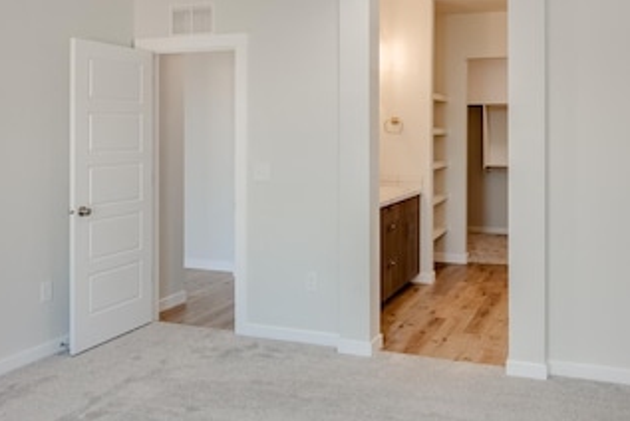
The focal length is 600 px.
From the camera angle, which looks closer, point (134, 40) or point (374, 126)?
point (374, 126)

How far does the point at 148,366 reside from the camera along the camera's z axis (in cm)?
392

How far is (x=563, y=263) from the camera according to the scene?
3508 millimetres

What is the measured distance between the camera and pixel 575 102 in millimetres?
3350

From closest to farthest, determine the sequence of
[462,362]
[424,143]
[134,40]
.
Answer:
[462,362], [134,40], [424,143]

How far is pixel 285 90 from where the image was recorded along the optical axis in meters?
4.14

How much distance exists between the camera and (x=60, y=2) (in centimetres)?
399

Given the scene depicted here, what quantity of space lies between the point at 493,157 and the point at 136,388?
5816mm

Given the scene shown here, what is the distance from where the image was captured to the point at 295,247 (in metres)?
4.25

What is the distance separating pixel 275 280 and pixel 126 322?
3.62 feet

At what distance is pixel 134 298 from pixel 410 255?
95.4 inches

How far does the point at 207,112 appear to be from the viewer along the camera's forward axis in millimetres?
6575

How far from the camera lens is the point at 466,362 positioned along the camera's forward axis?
3820 mm

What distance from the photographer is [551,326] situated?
358 cm

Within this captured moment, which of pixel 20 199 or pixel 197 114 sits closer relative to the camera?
pixel 20 199

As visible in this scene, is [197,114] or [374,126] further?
[197,114]

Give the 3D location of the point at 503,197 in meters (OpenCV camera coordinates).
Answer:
(2.60, -0.18, 8.13)

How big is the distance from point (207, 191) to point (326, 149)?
2863 mm

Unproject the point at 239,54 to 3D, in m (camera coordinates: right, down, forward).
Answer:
(-0.53, -1.11, 4.25)

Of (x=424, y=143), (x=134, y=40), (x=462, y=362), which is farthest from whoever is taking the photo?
(x=424, y=143)

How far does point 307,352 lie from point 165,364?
868 millimetres

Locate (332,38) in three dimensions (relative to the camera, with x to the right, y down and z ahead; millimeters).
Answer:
(124, -1151, 3930)

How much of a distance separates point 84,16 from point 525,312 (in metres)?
3.46
